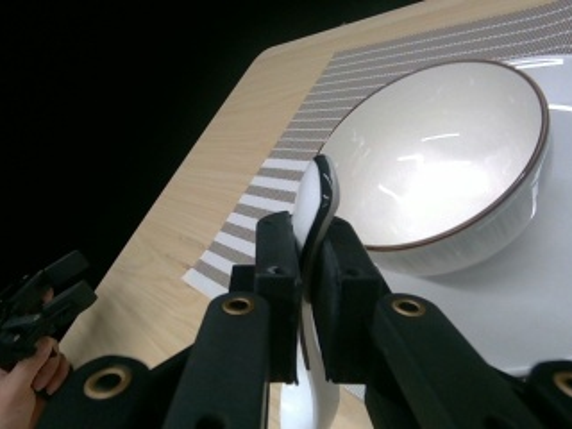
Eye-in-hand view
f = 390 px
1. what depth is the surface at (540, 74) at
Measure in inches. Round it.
10
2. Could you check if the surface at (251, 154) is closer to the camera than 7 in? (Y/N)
N
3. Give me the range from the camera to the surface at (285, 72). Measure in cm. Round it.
50
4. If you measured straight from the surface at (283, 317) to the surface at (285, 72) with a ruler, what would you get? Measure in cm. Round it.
47
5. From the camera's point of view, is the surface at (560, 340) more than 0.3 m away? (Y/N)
N
